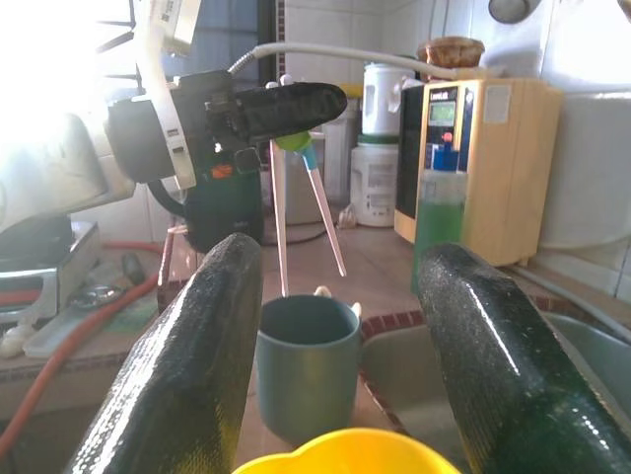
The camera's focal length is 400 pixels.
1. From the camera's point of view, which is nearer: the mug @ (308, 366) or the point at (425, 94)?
mug @ (308, 366)
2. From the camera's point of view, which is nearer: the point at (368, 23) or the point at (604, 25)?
point at (604, 25)
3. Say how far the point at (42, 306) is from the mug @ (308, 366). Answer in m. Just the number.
0.584
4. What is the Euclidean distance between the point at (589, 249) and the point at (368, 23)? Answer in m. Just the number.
0.843
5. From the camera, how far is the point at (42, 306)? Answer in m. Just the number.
0.650
